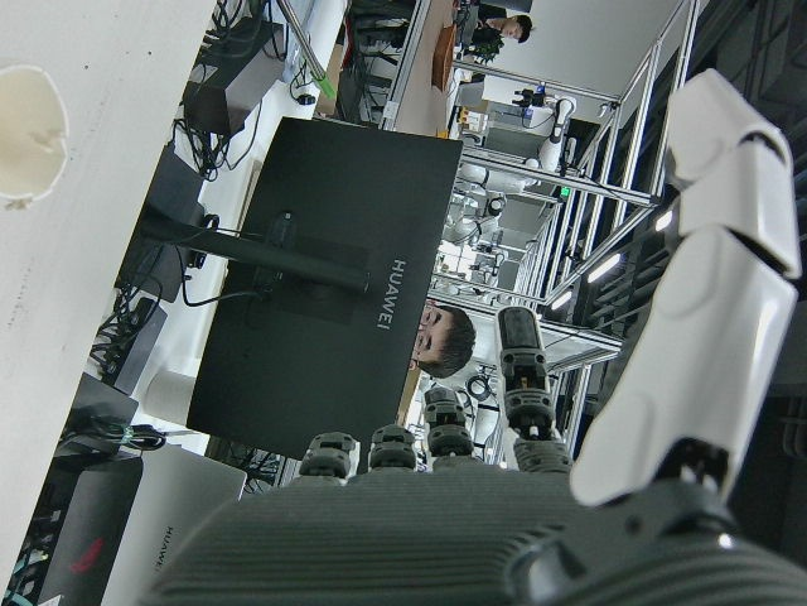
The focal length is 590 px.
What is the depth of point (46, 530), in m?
0.698
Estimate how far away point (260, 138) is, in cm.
112.6
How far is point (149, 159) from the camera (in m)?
0.672
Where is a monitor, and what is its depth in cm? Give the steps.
Position in the image: (307, 360)
Endpoints: (281, 454), (366, 129)
Span in pixels = √((366 - 281)² + (454 - 129)²) = 336 px
Real span ≈ 50.8 cm
Depth = focal length × real span / span in pixels = 590 × 50.8 / 336 = 89.2 cm
